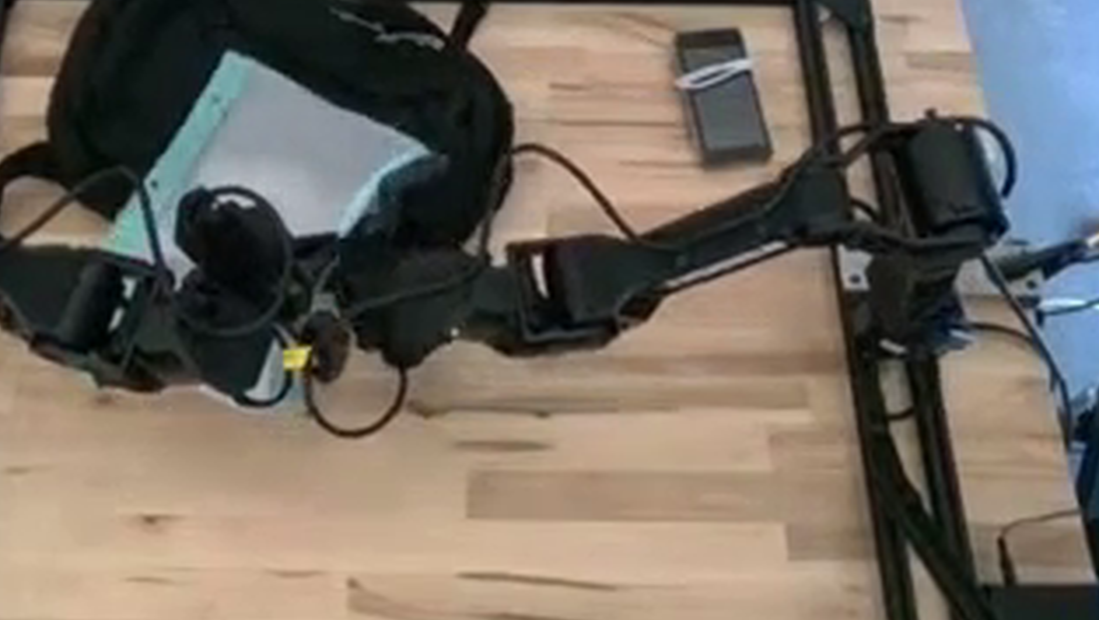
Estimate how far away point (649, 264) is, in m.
0.77
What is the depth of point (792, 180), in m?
0.71
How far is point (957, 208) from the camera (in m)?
0.68
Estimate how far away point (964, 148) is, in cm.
69.6
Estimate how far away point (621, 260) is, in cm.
78.6
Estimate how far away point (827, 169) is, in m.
0.70
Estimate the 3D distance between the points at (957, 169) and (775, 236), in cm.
11.6
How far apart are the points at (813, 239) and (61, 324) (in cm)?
49.0
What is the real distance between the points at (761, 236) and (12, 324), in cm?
49.4
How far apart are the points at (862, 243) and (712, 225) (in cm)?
9.3
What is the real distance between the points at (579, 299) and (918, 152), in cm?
24.4
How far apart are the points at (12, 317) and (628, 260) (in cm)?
42.0
